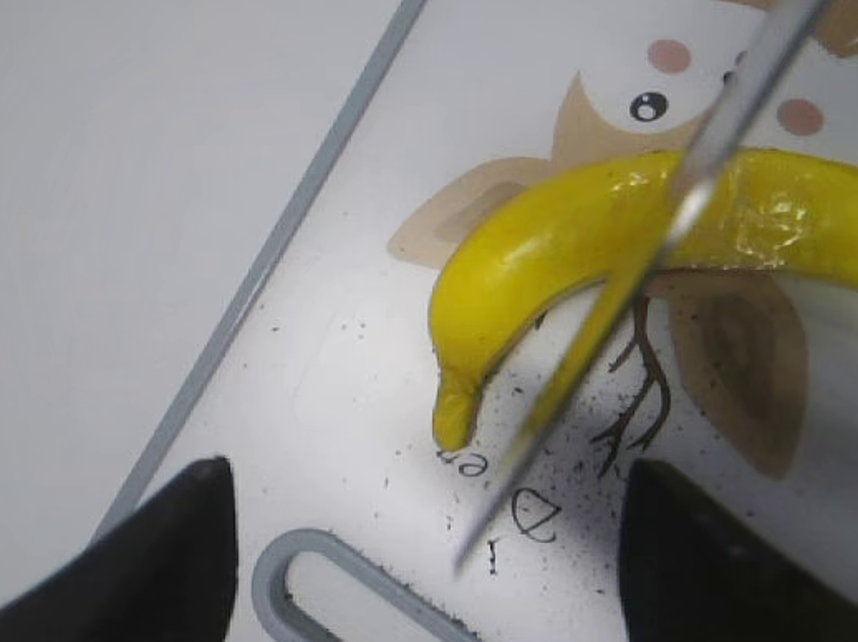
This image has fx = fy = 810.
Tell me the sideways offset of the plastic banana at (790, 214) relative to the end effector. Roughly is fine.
Right 10 centimeters.
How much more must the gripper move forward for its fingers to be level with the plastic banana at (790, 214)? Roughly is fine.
Around 11 centimeters.
